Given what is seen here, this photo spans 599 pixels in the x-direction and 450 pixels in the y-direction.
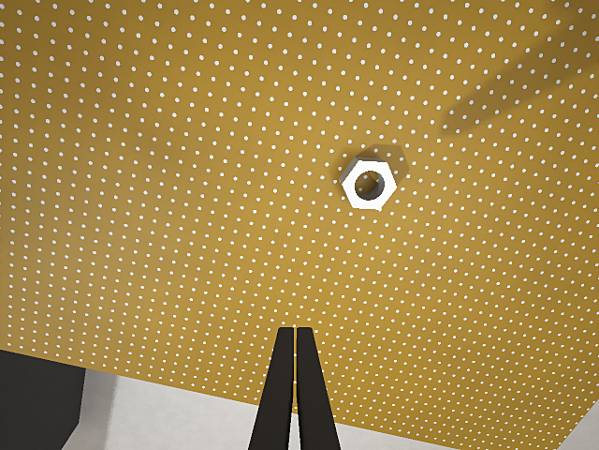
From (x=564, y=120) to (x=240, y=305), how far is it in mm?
270

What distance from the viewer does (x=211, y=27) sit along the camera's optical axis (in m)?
0.203

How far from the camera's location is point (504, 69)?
0.215 meters

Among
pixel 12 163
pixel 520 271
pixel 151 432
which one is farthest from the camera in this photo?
pixel 151 432

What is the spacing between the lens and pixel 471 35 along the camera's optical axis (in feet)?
0.682

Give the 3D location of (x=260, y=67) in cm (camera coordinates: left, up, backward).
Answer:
(2.5, 10.0, -21.1)

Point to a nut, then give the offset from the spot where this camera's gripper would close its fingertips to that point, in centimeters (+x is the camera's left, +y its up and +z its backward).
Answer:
[380,189], offset (-5.7, 6.8, -10.6)

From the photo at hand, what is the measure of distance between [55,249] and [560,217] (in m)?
0.381

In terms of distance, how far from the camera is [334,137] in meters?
0.228

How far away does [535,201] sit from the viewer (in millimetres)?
247

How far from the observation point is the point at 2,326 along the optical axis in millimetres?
274

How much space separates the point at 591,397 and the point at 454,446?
136mm

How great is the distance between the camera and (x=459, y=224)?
0.827ft

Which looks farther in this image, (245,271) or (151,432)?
(151,432)

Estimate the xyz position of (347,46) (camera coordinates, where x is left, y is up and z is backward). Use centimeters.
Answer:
(-3.0, 11.1, -20.8)

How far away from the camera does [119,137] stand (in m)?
0.224

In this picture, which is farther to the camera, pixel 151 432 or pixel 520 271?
pixel 151 432

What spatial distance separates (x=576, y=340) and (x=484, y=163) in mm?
192
